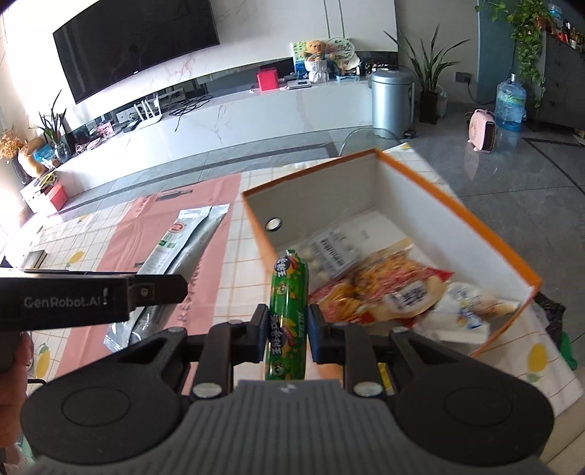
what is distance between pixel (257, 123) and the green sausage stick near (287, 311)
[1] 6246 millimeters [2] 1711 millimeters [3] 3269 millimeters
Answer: 2
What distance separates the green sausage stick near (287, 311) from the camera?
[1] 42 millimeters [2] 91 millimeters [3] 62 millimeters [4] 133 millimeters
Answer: 4
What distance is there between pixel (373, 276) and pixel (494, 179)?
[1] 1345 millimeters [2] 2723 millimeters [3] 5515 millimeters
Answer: 1
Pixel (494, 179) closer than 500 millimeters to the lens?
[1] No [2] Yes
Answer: 1
